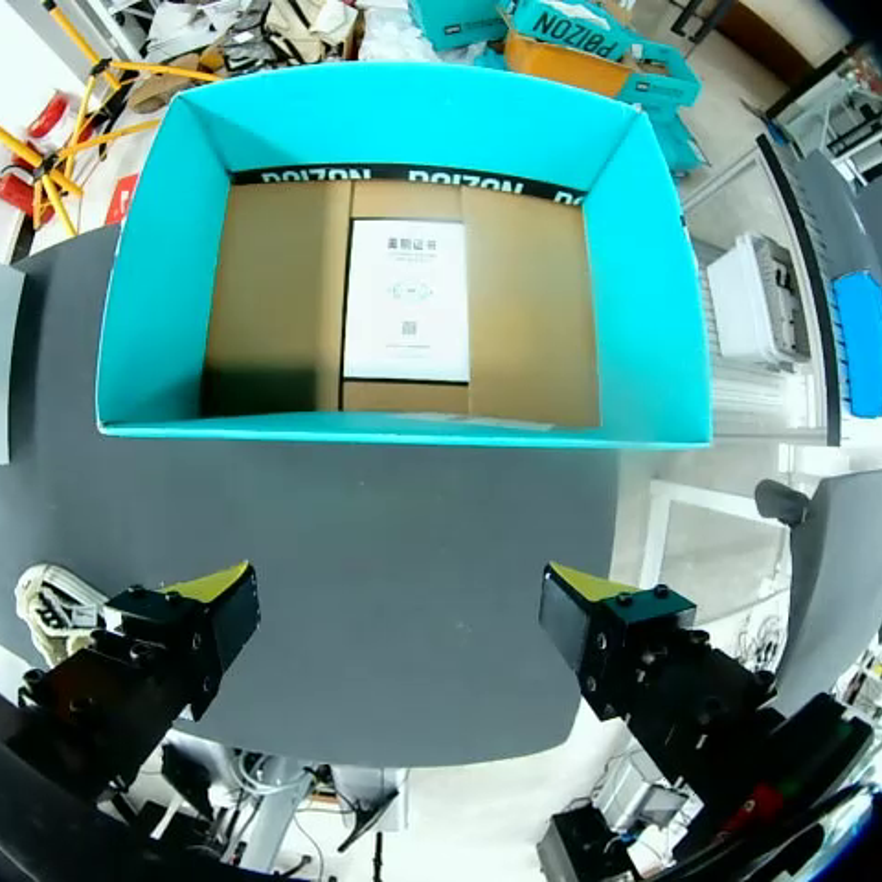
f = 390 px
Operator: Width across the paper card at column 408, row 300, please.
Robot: 11.5 centimetres.
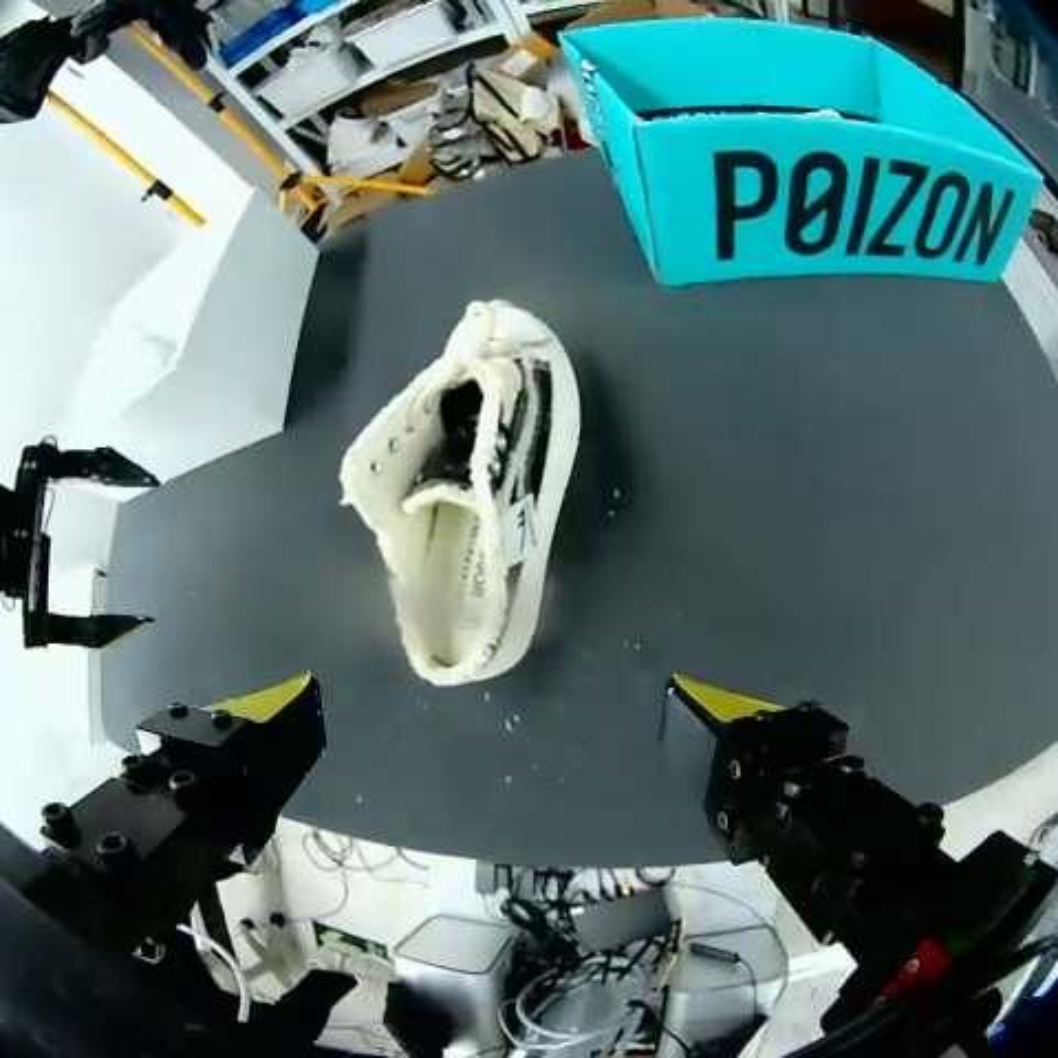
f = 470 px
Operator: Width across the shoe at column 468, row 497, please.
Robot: 13.5 centimetres.
